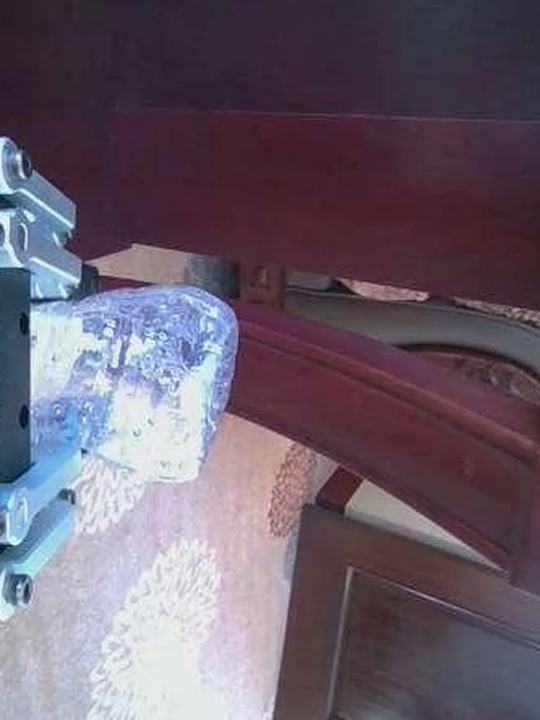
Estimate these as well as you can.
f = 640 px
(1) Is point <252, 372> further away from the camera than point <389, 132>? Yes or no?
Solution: no
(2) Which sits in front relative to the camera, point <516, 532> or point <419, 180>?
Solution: point <516, 532>
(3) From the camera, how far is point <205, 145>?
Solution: 74.5 cm
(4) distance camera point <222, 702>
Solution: 171.4 cm
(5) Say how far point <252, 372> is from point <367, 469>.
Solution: 9.1 cm
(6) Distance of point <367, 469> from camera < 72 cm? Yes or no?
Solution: yes
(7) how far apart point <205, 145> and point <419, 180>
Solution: 25.8 cm
